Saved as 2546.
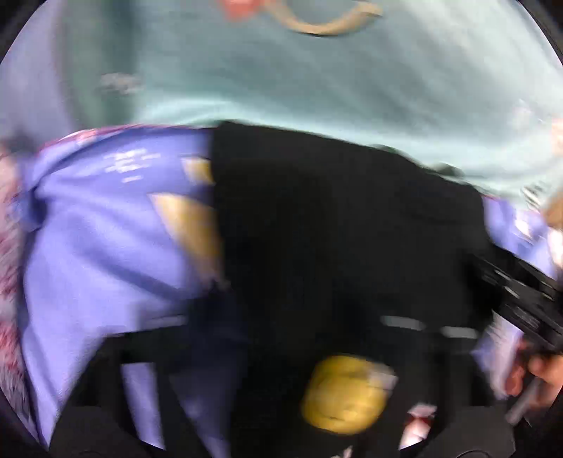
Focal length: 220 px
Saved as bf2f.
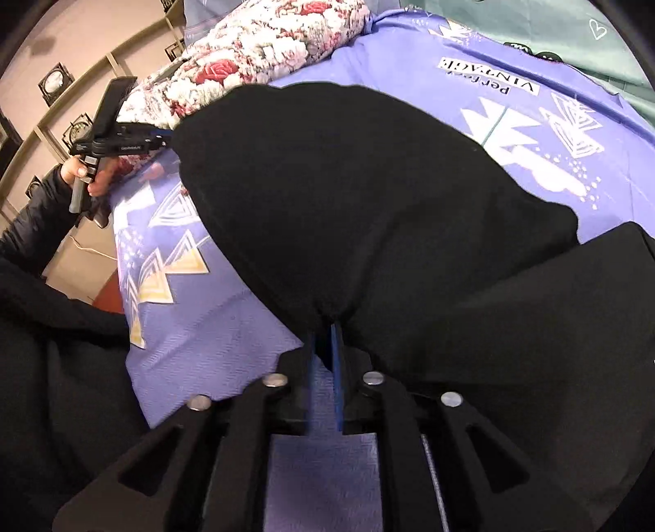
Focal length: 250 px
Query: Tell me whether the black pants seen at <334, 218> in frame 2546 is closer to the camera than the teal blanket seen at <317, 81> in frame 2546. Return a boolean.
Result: true
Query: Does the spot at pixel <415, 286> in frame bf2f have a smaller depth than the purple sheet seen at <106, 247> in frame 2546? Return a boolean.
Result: false
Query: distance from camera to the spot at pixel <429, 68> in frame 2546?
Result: around 11.9 centimeters
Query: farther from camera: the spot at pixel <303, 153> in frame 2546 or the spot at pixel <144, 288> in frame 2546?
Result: the spot at pixel <303, 153> in frame 2546
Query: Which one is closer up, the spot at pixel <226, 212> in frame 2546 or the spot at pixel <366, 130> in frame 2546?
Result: the spot at pixel <226, 212> in frame 2546
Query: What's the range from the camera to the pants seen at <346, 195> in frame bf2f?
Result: around 16.2 centimeters
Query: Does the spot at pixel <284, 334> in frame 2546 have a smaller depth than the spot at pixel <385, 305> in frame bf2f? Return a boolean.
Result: true
